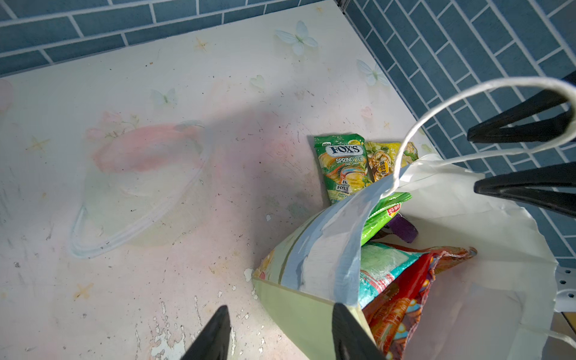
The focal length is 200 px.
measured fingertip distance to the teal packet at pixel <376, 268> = 15.3cm
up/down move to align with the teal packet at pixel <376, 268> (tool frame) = down: 7.2cm
